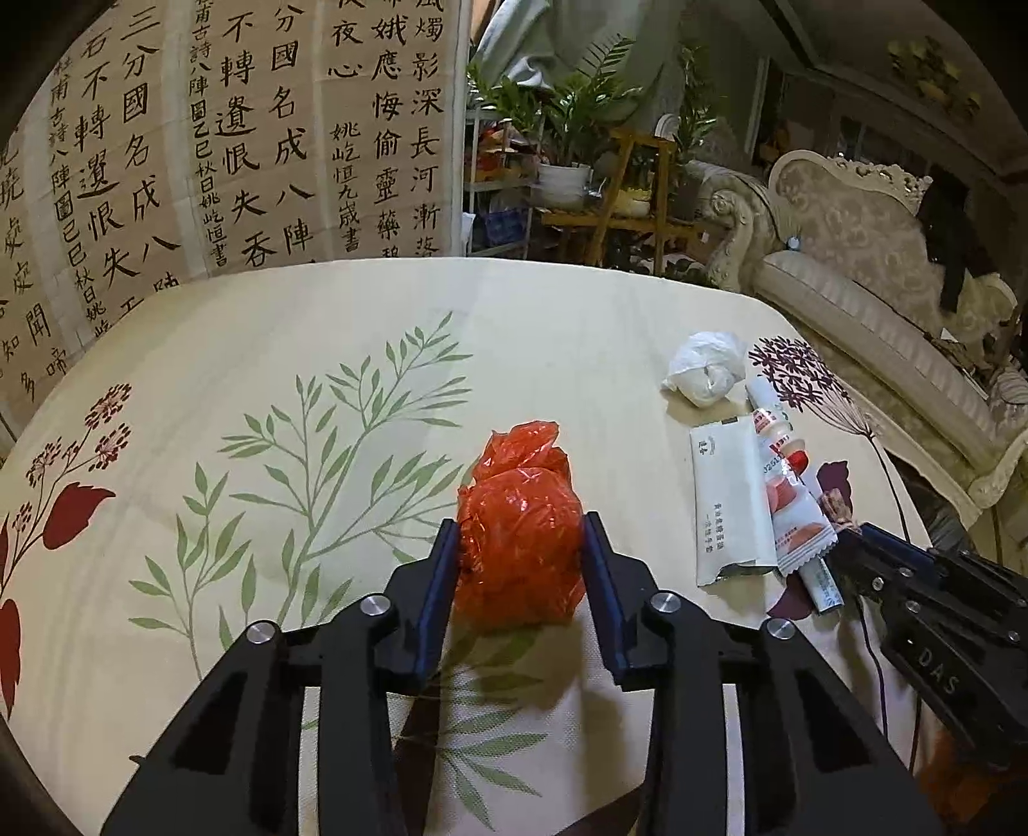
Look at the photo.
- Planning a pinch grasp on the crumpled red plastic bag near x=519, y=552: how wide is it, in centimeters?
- ~3.5 cm.
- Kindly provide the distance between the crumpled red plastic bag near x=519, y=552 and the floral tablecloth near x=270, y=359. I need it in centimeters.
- ~22.1 cm.
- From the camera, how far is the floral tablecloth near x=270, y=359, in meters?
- ~0.224 m.
